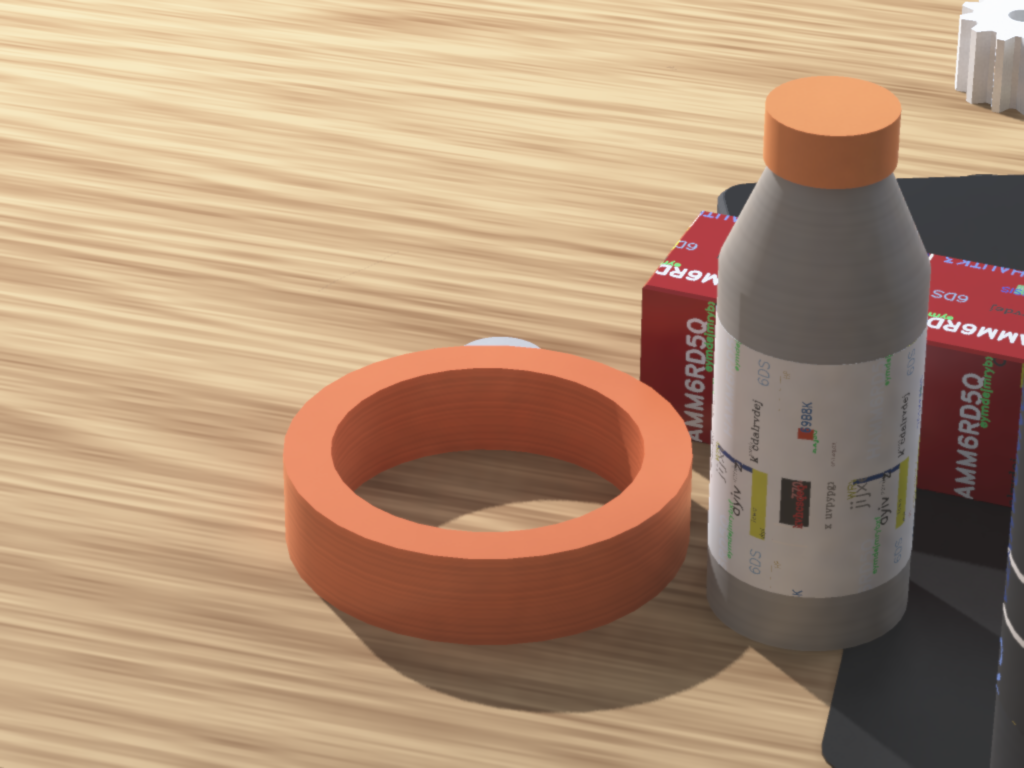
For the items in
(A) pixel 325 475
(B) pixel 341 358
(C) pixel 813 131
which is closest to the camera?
(C) pixel 813 131

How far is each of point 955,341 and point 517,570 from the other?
12.8cm

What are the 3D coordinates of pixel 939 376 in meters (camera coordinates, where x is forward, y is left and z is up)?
(0.908, -0.104, 0.002)

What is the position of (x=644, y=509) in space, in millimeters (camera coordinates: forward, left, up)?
(875, -31, -30)

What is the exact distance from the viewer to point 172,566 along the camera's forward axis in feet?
2.941

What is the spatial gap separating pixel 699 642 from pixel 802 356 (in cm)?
8.2

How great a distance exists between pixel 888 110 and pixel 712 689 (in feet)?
0.459

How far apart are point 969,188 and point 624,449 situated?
0.179m

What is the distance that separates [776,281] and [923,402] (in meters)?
0.104

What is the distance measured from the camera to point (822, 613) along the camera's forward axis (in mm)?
860

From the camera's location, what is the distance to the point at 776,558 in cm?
85.5

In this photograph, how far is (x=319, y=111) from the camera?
1109mm

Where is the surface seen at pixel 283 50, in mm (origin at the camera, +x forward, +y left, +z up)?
(1146, 70, 103)

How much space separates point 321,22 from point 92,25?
7.1 cm

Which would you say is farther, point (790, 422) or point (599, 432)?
point (599, 432)

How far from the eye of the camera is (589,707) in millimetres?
847

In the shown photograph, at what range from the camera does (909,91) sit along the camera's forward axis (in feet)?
3.684

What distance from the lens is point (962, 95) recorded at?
3.677 feet

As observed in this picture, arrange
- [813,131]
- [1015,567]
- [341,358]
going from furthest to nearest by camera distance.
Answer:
[341,358] → [813,131] → [1015,567]

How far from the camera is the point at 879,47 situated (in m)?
1.150

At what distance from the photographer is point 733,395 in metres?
0.843

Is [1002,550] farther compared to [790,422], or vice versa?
[1002,550]
